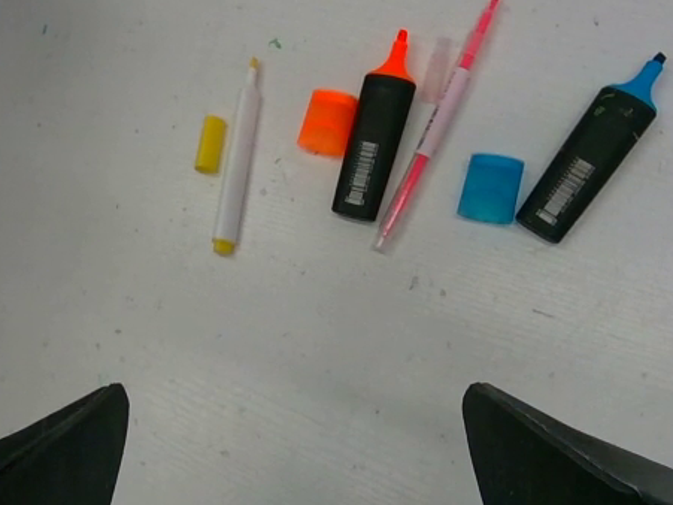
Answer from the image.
Query: From the camera's perspective, is 'to the left of the orange cap at (329, 120)' a wrong description of where the blue cap at (491, 187) is?
Result: yes
Query: If an outpainting tool extended the scene outward past the blue cap at (491, 187), away from the orange cap at (329, 120), which border would grow, left or right?
Result: right
